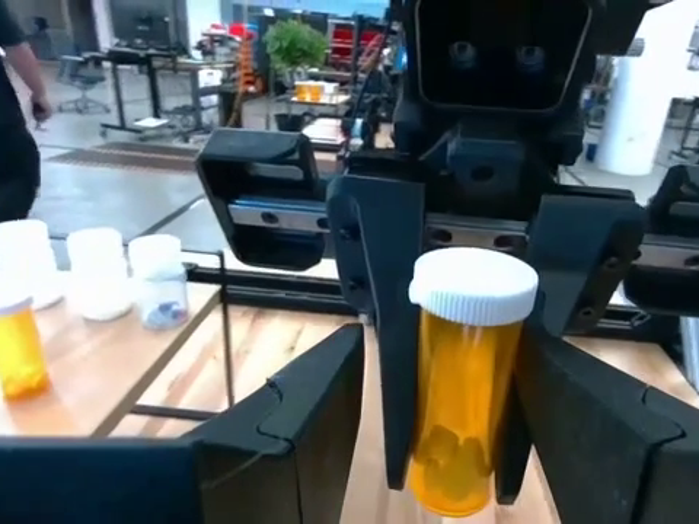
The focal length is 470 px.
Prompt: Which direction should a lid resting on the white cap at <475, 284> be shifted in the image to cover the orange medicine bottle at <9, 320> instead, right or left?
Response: left

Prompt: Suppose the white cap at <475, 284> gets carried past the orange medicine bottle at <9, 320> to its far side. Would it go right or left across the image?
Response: left

